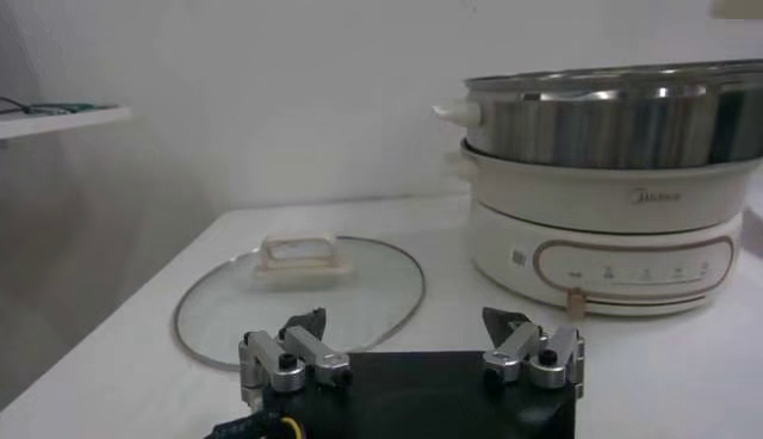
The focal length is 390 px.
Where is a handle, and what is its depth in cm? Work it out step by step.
Location: (459, 111)
Endpoints: (435, 113), (481, 113)
Span in the image = 481 - 435 = 46 px
Physical span ≈ 4.7 cm
Distance from the camera = focal length × physical span / span in the image = 390 × 4.7 / 46 = 39.8 cm
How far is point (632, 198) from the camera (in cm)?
31.5
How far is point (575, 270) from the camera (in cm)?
35.2
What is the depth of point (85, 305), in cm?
87.3
